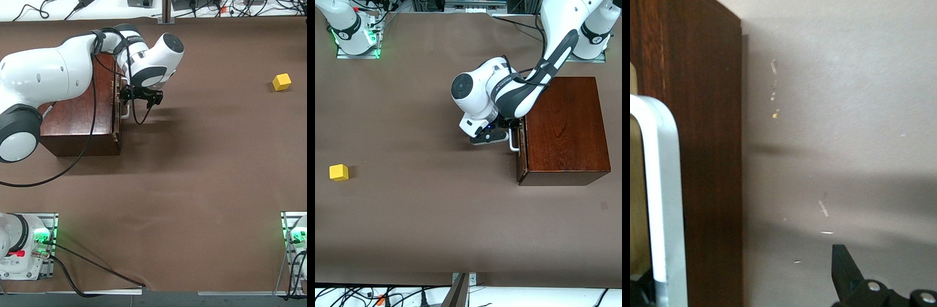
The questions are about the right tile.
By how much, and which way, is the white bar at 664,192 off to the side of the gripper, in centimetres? left: 3.8
